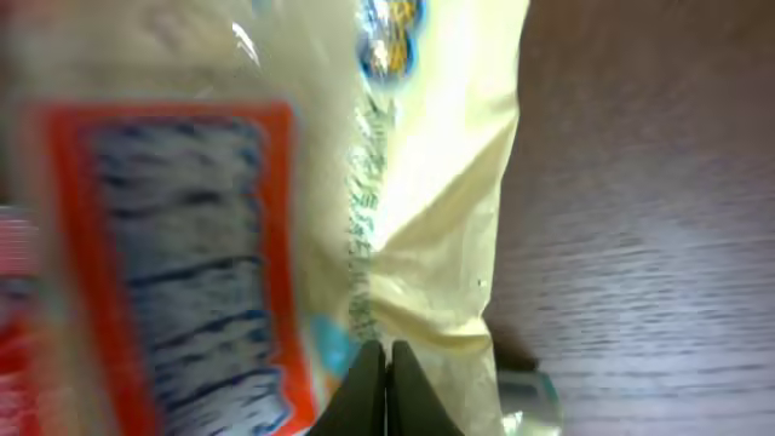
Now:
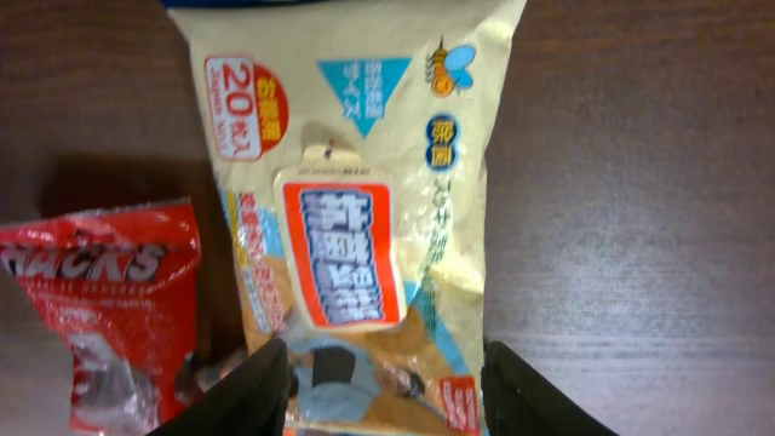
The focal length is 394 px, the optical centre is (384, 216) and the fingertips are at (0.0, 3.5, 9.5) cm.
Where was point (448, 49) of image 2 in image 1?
out of view
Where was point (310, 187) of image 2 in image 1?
[108, 116]
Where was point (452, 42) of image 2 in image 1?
out of view
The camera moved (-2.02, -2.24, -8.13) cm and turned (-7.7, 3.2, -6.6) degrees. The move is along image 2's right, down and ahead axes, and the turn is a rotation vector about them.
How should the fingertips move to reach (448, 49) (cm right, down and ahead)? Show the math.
Match in image 1: out of view, so can't triangulate
Estimated depth: about 12.8 cm
Right of the camera = (x - centre x) * depth / focal length = (448 - 384) * 12.8 / 394 = 2.1 cm
Down from the camera = (y - centre y) * depth / focal length = (49 - 216) * 12.8 / 394 = -5.4 cm
Offset = (right, down, depth) - fingertips = (2.1, -5.4, 12.8) - (0.0, 3.5, 9.5) = (2.1, -8.9, 3.3) cm
Between the fingers? no
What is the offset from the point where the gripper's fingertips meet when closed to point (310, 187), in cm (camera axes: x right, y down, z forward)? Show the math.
Match in image 1: (108, 116)
Lens distortion: small
With the camera's turn undone = (108, 116) rotated by (7.7, -3.2, 6.6) degrees = (76, 15)
Disparity in x = 76 - 310 = -234 px
Pixels from centre = 76 - 384 = -308 px
Depth = (focal length * move right - pixels from centre * move ahead) / disparity = (394 * (-2.02) - (-308) * (-8.13)) / (-234) = (-795.88 - 2504.04) / (-234) = -3299.92 / (-234) = 14.1 cm
Right of the camera = (x - centre x) * depth / focal length = (310 - 384) * 14.1 / 394 = -2.6 cm
Down from the camera = (y - centre y) * depth / focal length = (187 - 216) * 14.1 / 394 = -1.0 cm
Offset = (right, down, depth) - fingertips = (-2.6, -1.0, 14.1) - (0.0, 3.5, 9.5) = (-2.6, -4.5, 4.6) cm
Between the fingers? no
